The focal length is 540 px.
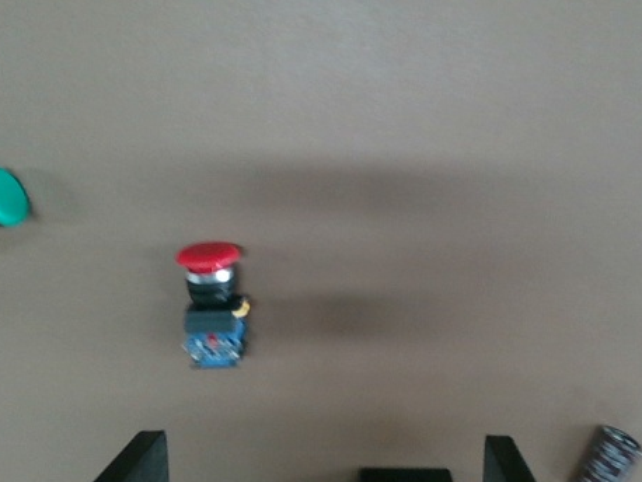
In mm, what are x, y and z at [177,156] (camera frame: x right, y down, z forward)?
(-91, -54, 356)

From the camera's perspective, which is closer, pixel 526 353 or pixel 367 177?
pixel 367 177

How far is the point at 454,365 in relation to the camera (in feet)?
1.256

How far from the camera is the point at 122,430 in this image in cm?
40.6

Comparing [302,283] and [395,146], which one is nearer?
[395,146]

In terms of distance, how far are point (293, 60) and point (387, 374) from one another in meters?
0.222

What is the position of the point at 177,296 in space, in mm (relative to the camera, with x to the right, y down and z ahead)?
(-97, 38, 379)

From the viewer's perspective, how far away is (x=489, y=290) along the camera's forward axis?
1.209 ft

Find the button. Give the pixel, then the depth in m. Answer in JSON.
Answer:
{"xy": [210, 306], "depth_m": 0.355}

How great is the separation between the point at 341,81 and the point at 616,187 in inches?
7.68

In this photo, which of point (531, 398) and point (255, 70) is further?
point (531, 398)

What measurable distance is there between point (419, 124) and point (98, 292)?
24.3cm

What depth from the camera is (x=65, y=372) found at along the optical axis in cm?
39.6

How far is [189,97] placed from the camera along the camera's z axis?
34.7 cm

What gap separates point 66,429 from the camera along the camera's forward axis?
40.7 centimetres

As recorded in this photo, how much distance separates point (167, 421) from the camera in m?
0.402

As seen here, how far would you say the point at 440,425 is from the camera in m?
0.395

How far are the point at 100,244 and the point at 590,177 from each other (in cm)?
32.9
